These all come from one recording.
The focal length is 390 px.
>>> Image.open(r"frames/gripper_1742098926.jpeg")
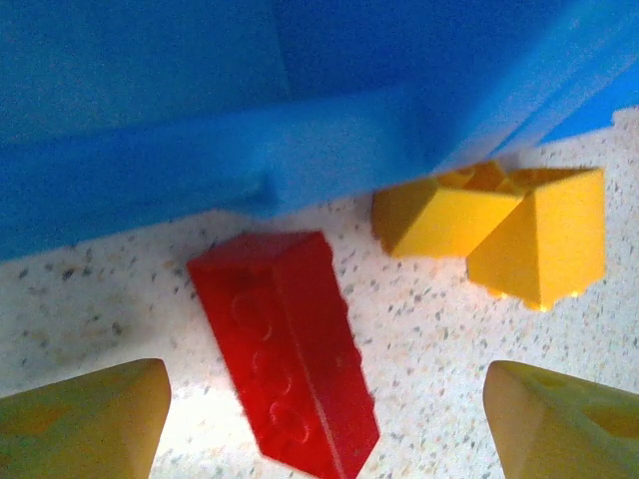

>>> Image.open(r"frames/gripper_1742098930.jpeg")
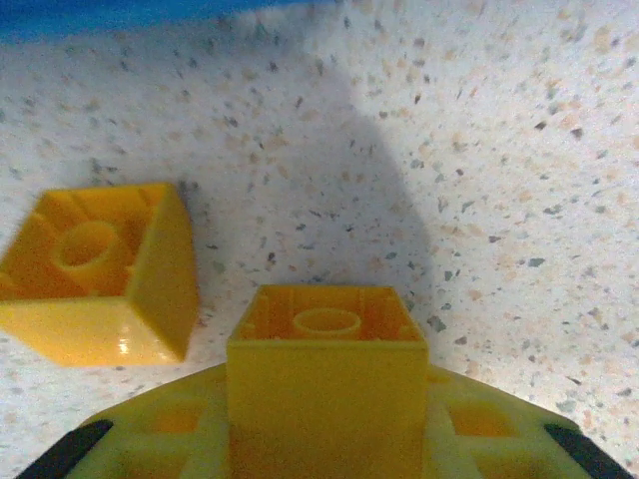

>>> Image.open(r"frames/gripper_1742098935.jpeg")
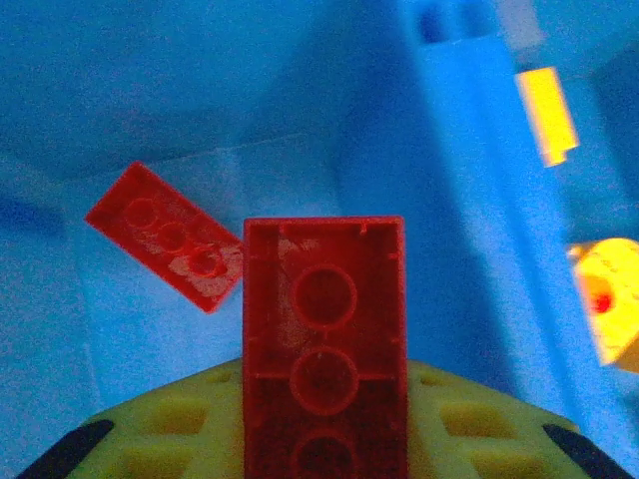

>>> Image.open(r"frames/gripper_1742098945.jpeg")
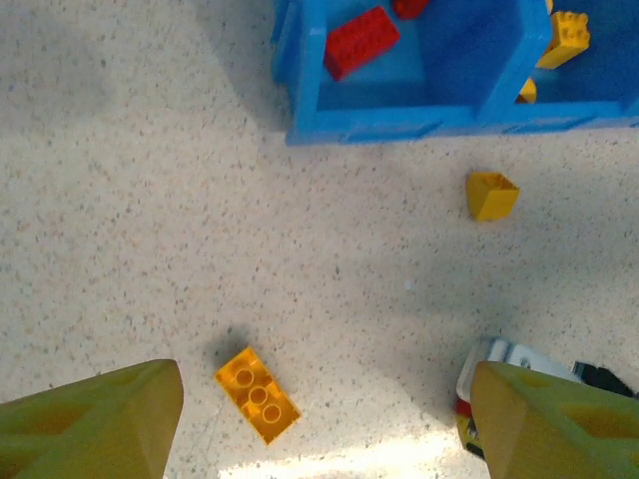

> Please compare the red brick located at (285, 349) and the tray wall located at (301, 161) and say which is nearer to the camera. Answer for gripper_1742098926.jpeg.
The tray wall.
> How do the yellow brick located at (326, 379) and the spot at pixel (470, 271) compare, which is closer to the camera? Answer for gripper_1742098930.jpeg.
The yellow brick located at (326, 379).
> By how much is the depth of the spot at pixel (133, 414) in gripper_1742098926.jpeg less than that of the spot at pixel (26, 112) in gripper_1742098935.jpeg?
5.0 cm.
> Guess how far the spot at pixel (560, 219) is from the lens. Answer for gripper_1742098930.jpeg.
9.2 cm.
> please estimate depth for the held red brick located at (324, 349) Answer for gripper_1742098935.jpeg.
7.4 cm.
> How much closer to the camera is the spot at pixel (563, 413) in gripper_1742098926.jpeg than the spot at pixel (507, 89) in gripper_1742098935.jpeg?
2.3 cm.
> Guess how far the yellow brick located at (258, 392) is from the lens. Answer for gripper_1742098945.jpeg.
27.3 cm.
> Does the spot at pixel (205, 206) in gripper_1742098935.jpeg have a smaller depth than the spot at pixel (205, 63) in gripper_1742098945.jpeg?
Yes.
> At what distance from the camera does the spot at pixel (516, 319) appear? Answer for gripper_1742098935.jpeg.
8.3 cm.
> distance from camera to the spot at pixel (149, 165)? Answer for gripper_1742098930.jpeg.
9.6 cm.
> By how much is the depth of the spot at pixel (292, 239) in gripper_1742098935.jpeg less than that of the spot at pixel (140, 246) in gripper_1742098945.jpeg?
19.7 cm.
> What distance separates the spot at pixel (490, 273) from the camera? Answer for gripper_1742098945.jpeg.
35.2 cm.
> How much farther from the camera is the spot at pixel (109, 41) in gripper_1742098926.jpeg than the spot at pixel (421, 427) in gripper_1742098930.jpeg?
3.0 cm.
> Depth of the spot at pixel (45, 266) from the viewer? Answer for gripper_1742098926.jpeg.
9.4 cm.
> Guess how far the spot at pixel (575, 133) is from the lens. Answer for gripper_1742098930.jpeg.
8.9 cm.
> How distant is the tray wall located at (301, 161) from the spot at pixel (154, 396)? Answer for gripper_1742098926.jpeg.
6.5 cm.
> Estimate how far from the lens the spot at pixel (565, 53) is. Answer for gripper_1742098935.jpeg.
18.6 cm.
